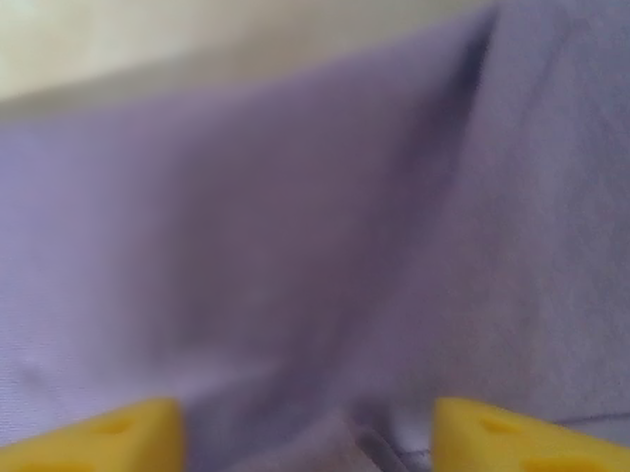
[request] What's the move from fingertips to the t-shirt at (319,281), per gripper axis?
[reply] 0.3 cm to the right, 0.9 cm up, 3.1 cm forward
